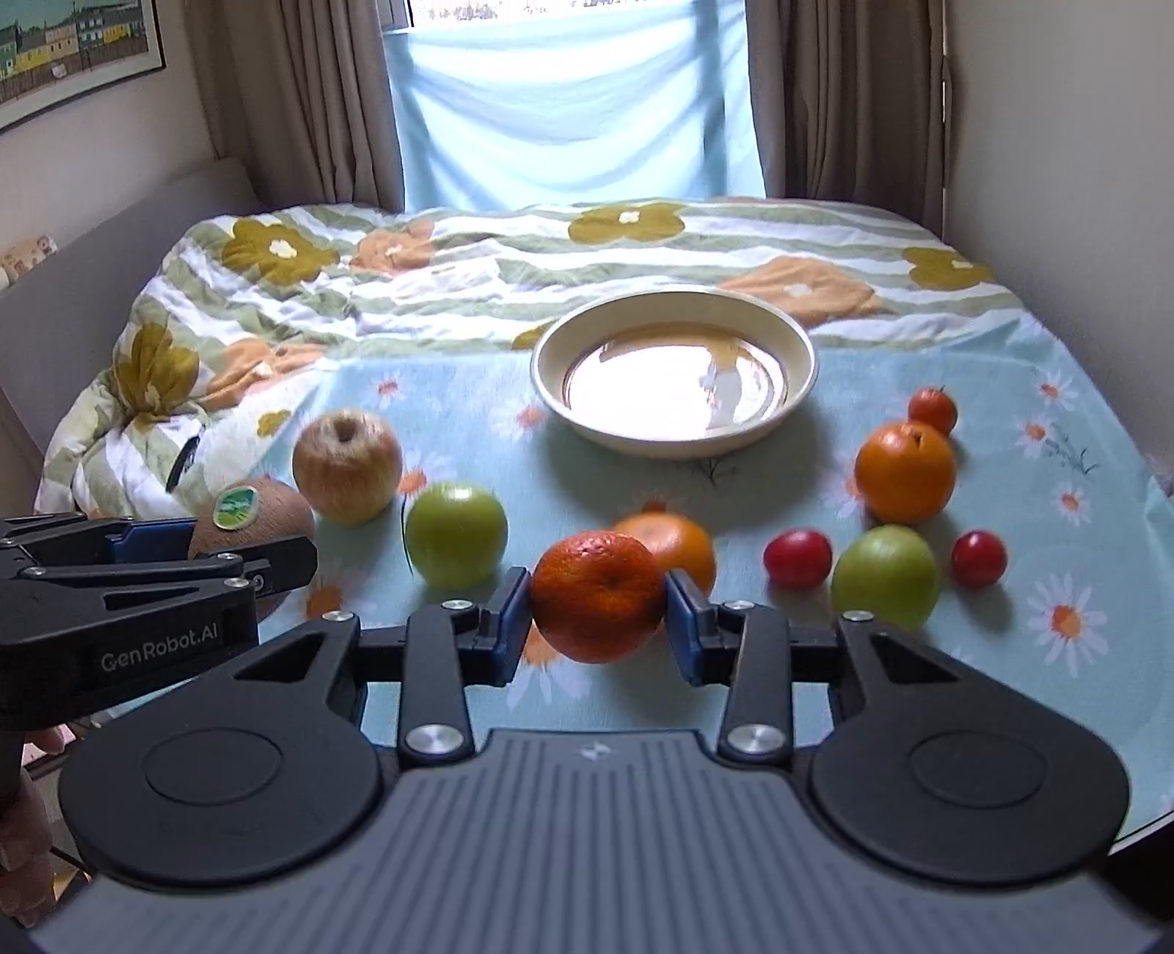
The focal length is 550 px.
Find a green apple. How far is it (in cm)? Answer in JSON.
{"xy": [456, 534], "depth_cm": 26.2}
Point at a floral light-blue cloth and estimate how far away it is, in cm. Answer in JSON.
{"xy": [1028, 514], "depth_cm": 26.2}
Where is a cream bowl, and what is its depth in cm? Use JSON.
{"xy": [797, 349], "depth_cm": 37.4}
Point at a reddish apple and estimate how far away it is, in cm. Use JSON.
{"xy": [347, 467], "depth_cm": 29.3}
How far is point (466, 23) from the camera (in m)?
1.241
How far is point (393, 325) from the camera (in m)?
0.969
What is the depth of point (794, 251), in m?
1.007
